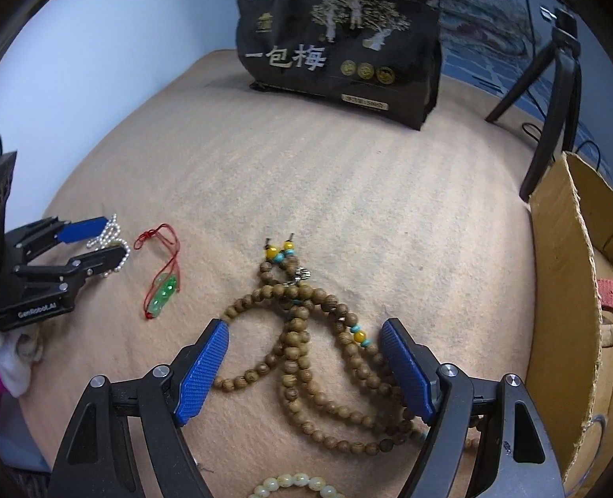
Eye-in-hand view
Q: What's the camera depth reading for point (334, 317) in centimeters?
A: 11 centimetres.
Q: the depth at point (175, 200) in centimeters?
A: 17 centimetres.
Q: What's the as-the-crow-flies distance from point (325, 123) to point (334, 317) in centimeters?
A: 17 centimetres.
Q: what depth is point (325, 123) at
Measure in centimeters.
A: 20 centimetres.
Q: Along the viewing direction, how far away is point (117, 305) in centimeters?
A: 13 centimetres.
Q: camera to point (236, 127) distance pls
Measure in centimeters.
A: 22 centimetres.
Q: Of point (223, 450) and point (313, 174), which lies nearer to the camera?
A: Point (223, 450).
